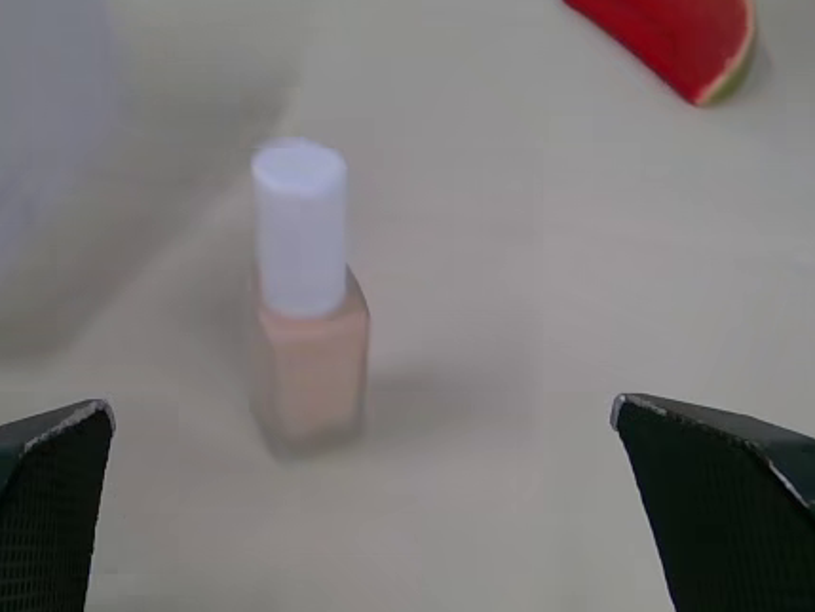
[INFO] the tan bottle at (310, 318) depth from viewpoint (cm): 21
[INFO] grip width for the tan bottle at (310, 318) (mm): 31
